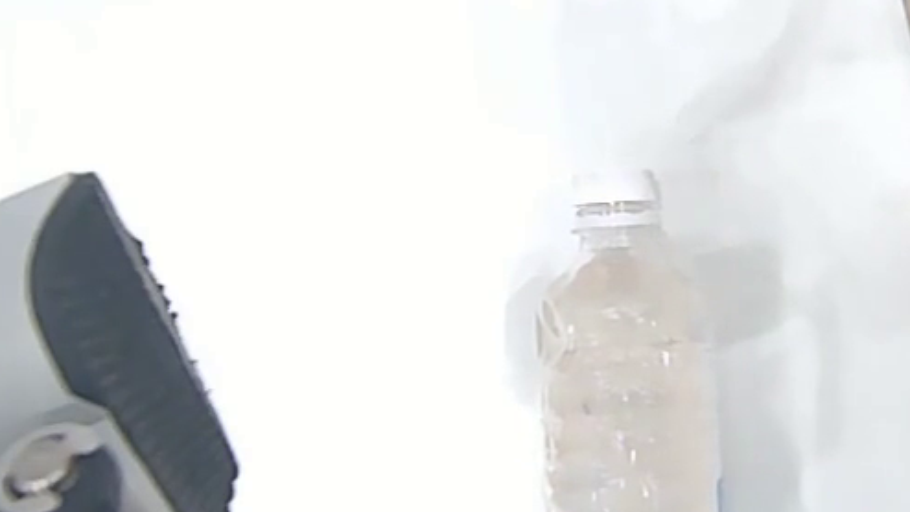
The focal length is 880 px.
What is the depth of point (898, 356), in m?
0.351
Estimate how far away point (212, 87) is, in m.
0.340
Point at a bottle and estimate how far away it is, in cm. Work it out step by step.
Position in the image: (634, 479)
Opposite edges: (542, 452), (719, 443)
Apparent span = √((719 − 542)² + (452 − 443)²) = 177 px
Physical span ≈ 6.4 cm
Distance = focal length × physical span / apparent span = 880 × 6.4 / 177 = 31.8 cm
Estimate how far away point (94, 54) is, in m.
0.337
